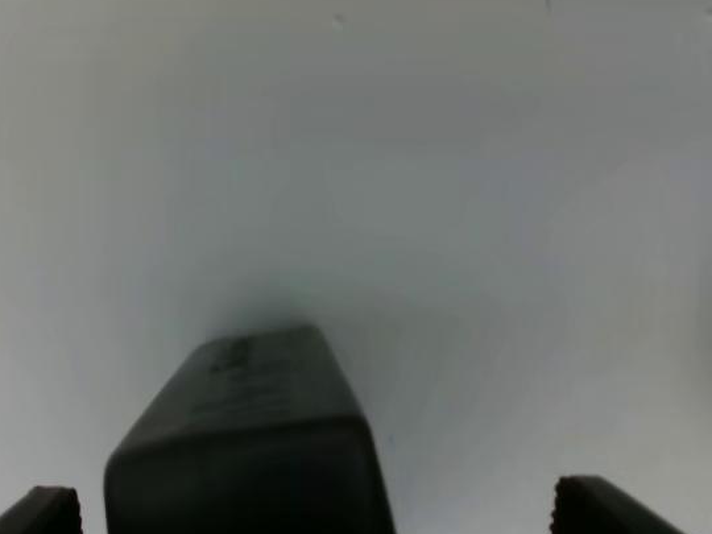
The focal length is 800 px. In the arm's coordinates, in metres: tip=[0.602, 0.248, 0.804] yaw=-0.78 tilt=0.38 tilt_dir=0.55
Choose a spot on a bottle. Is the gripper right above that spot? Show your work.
Bottle: at (252, 480)
Going straight down, the gripper lands at: (319, 506)
Error right in the picture ≈ -0.011 m
Error up in the picture ≈ 0.010 m
Picture right, in the arm's axes = (cos(yaw), sin(yaw)) = (cos(-0.78), sin(-0.78)) = (0.711, -0.703)
Picture up, in the arm's axes = (-sin(yaw), cos(yaw)) = (0.703, 0.711)
Move = error right · picture right + error up · picture up = -0.011 · (0.711, -0.703) + 0.010 · (0.703, 0.711) = (-0.001, 0.015) m
Target = tip + move = (0.602, 0.248) + (-0.001, 0.015) = (0.601, 0.263) m
Length of the move = √((-0.001)² + 0.015²) = 0.015 m
Lined up (within 0.02 m)? 0.015 < 0.02, so yes
